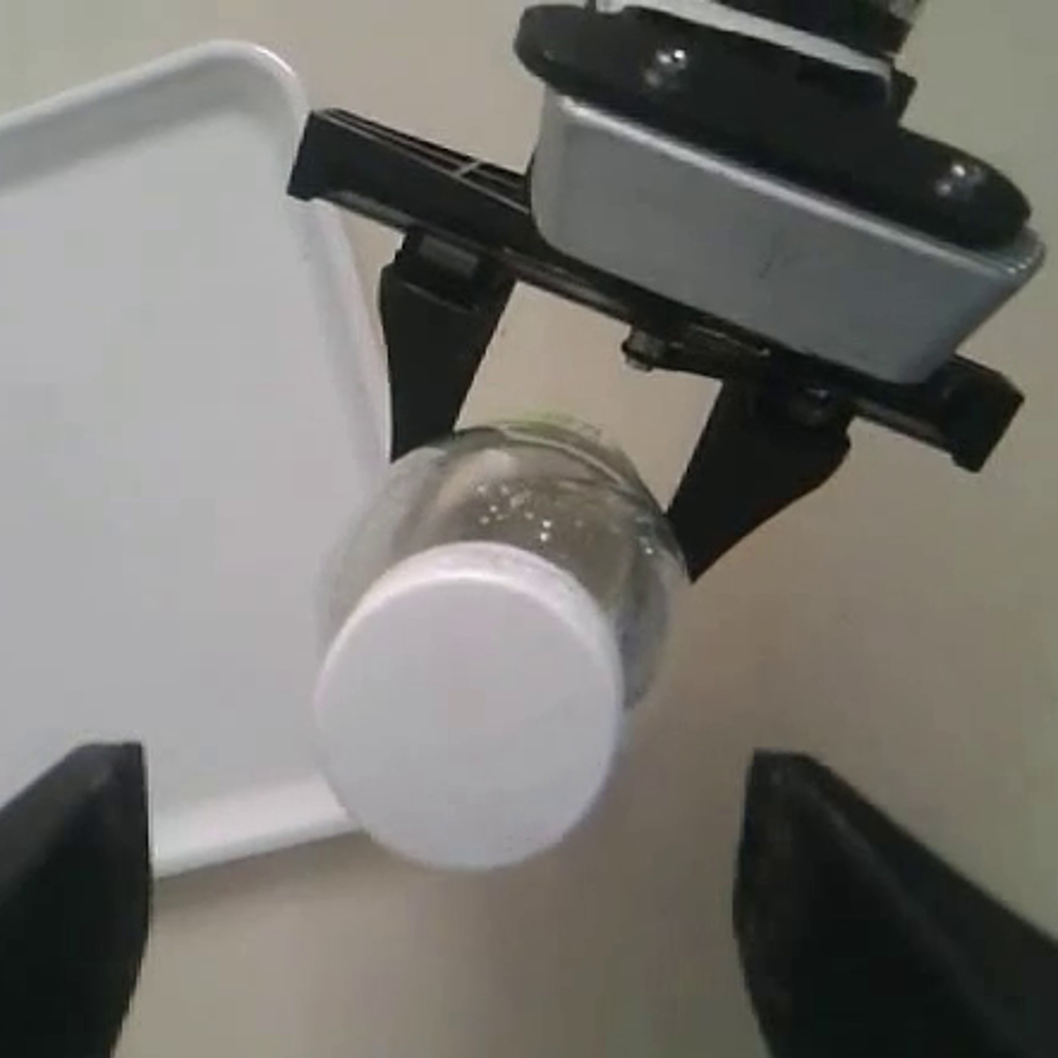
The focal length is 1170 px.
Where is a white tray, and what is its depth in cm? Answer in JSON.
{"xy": [94, 357], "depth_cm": 40.9}
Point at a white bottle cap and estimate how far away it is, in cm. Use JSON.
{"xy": [472, 676], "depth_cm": 14.7}
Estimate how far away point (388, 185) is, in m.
0.258
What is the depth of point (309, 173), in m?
0.261
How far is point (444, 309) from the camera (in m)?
0.260
